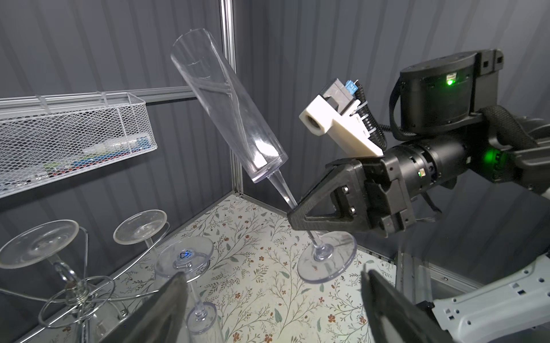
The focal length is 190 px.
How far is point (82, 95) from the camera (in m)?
0.42
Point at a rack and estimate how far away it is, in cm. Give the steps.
Location: (64, 135)
Edge pixels: (57, 95), (79, 173)
Span in the image = √((79 − 57)² + (173 − 95)²) = 81 px
True span ≈ 16.6 cm
Depth = focal length × true span / span in the image = 190 × 16.6 / 81 = 38.9 cm
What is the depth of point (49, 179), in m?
0.34
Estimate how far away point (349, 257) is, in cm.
18.8
